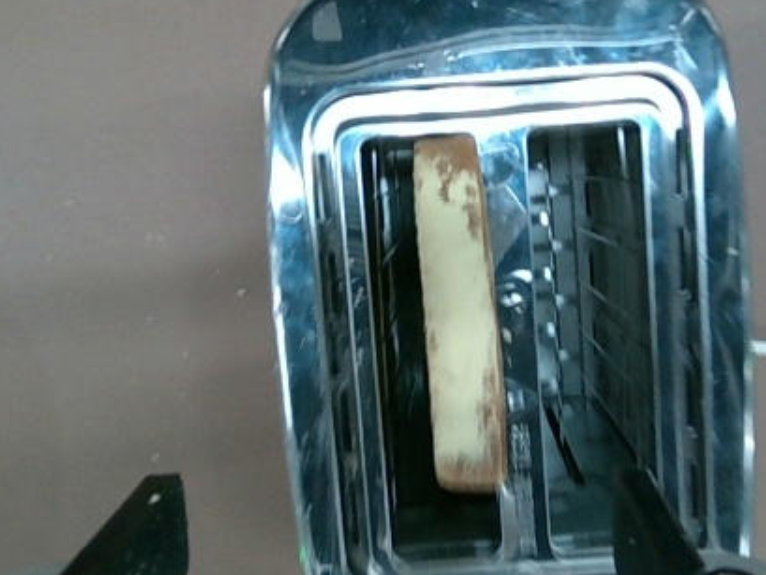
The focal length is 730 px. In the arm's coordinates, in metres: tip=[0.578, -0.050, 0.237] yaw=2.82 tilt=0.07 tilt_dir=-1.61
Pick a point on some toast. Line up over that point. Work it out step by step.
Toast: at (461, 313)
Going straight down, the gripper lands at: (418, 383)
Offset right in the picture ≈ 0.015 m
Offset up in the picture ≈ 0.031 m
Picture right, in the arm's axes = (cos(yaw), sin(yaw)) = (cos(2.82), sin(2.82)) = (-0.949, 0.316)
Picture up, in the arm's axes = (-sin(yaw), cos(yaw)) = (-0.316, -0.949)
Move = offset right * picture right + offset up * picture up = 0.015 * (-0.949, 0.316) + 0.031 * (-0.316, -0.949) = (-0.024, -0.025) m
New position = tip + move = (0.578, -0.050) + (-0.024, -0.025) = (0.554, -0.075) m
Distance to move = sqrt((-0.024)^2 + (-0.025)^2) = 0.035 m
Lined up already (within 0.02 m)? 0.035 >= 0.02, so no
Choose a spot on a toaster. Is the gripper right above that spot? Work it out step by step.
Toaster: at (504, 10)
Going straight down, the gripper lands at: (418, 383)
Offset right in the picture ≈ 0.029 m
Offset up in the picture ≈ 0.120 m
Picture right, in the arm's axes = (cos(yaw), sin(yaw)) = (cos(2.82), sin(2.82)) = (-0.949, 0.316)
Picture up, in the arm's axes = (-sin(yaw), cos(yaw)) = (-0.316, -0.949)
Move = offset right * picture right + offset up * picture up = 0.029 * (-0.949, 0.316) + 0.120 * (-0.316, -0.949) = (-0.065, -0.105) m
New position = tip + move = (0.578, -0.050) + (-0.065, -0.105) = (0.513, -0.155) m
Distance to move = sqrt((-0.065)^2 + (-0.105)^2) = 0.123 m
Lined up (within 0.02 m)? 0.123 >= 0.02, so no
